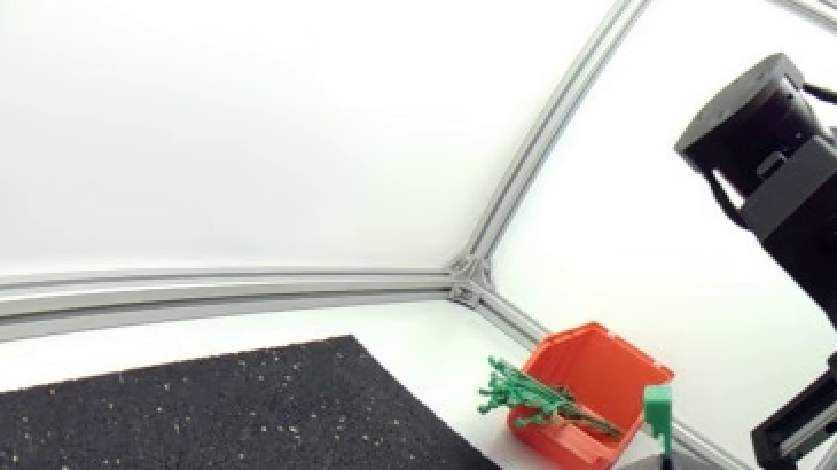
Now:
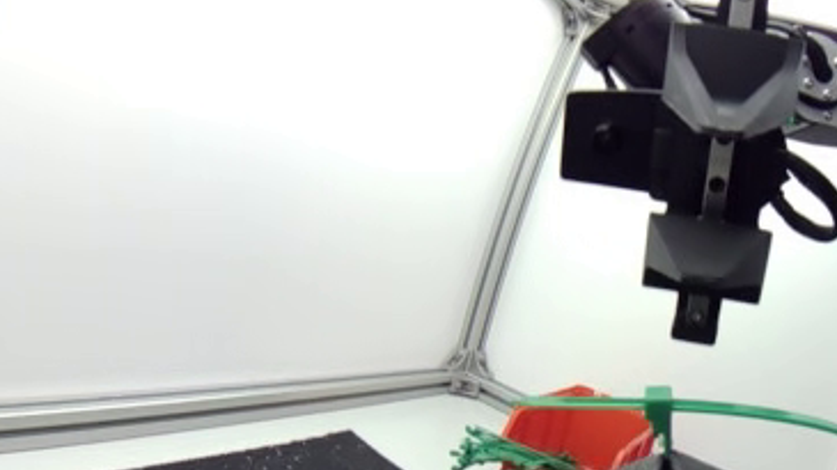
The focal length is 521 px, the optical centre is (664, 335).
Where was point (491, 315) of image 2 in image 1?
[505, 228]
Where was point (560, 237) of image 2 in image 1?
[597, 161]
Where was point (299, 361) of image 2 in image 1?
[302, 248]
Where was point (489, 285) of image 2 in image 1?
[511, 194]
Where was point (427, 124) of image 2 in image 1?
[494, 16]
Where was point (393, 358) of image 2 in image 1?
[398, 256]
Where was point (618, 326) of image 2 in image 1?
[638, 267]
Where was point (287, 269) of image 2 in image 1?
[312, 147]
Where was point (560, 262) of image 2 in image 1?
[592, 187]
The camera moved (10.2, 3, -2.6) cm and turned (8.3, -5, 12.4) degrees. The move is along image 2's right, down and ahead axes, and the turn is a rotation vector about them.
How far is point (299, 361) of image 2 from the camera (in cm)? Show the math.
Match in image 1: (302, 248)
Lens distortion: too large to triangulate
Estimated depth ≈ 59.8 cm
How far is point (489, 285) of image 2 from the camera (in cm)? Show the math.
Match in image 1: (511, 194)
Lens distortion: too large to triangulate
Estimated depth ≈ 92.7 cm
